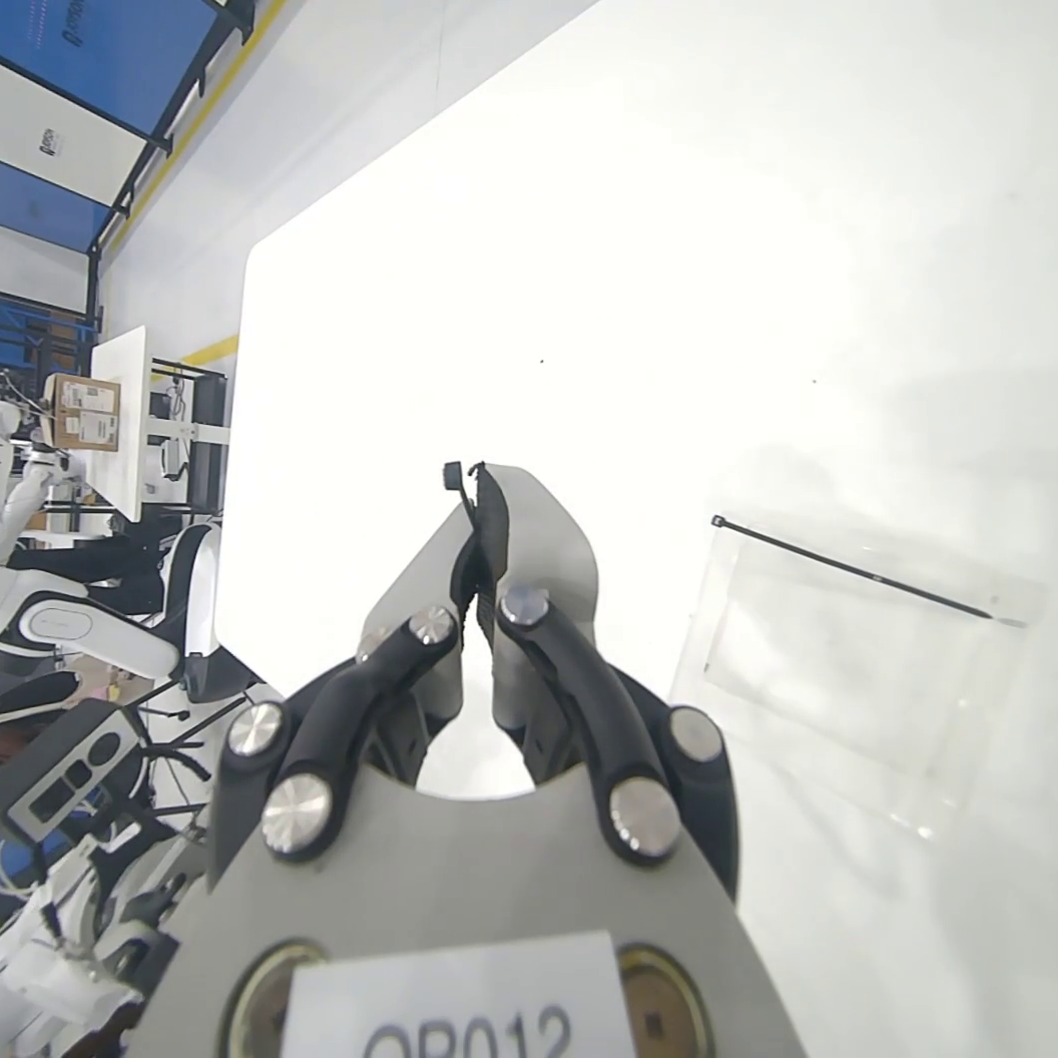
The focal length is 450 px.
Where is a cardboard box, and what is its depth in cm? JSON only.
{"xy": [80, 417], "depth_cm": 139.9}
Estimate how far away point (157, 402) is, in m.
2.857
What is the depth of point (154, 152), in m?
3.233
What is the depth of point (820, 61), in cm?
20.4
